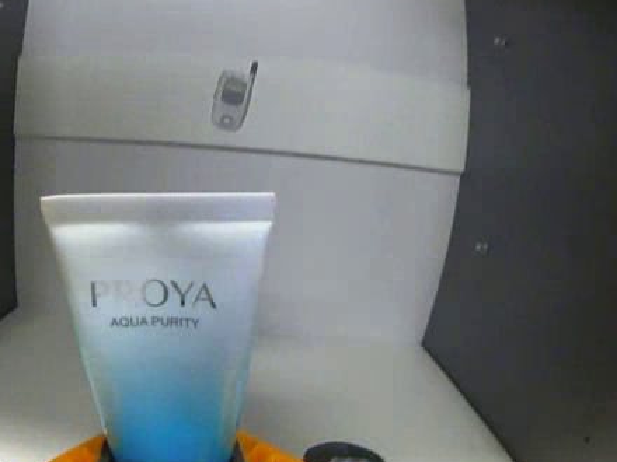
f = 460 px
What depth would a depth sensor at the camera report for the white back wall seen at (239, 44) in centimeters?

28.3 cm

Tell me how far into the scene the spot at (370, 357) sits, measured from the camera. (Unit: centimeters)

32.2 cm

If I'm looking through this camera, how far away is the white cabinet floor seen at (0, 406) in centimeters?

18.4 cm

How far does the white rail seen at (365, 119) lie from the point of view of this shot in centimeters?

30.4 cm

